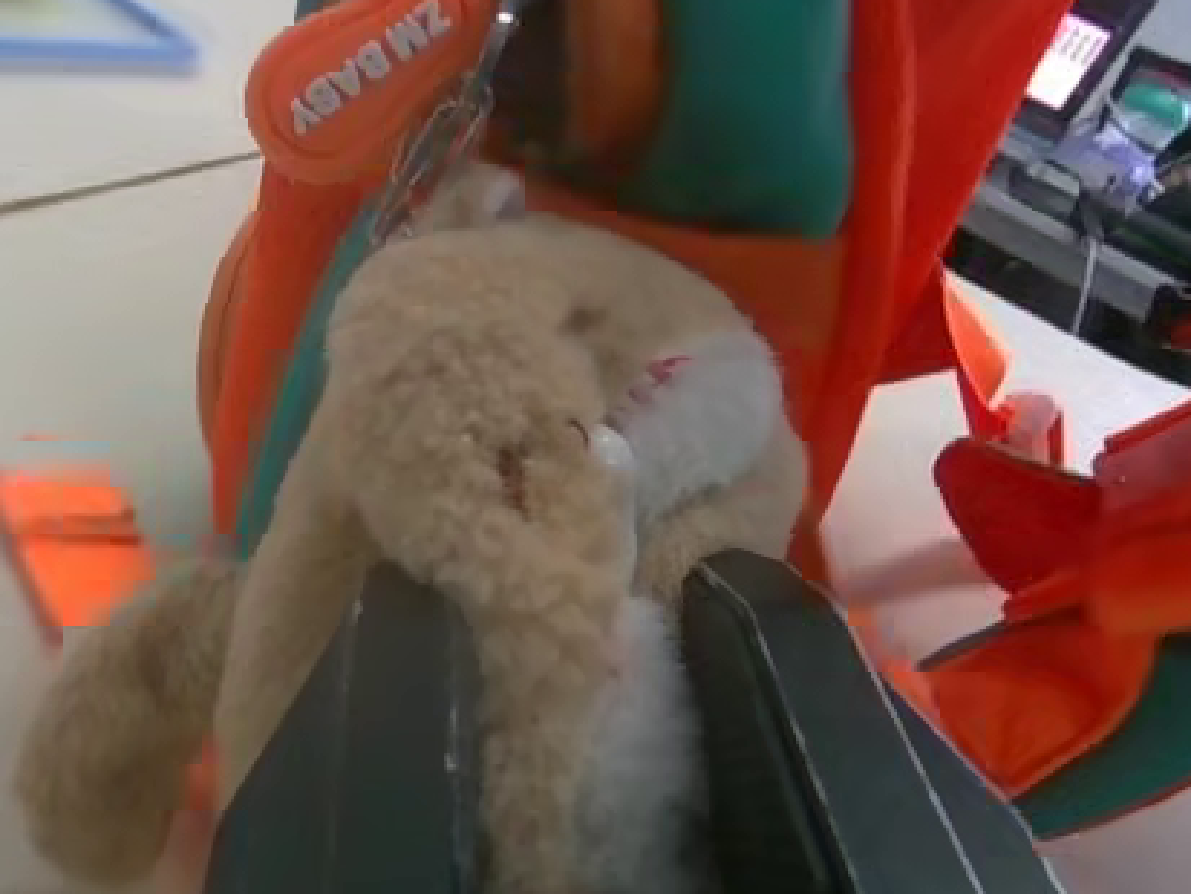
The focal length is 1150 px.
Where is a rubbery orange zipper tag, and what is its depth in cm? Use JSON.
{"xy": [364, 67], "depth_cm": 10.2}
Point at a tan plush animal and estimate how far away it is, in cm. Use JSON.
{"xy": [552, 422], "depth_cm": 8.6}
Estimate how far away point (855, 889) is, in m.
0.06
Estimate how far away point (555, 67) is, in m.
0.11
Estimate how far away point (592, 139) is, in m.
0.12
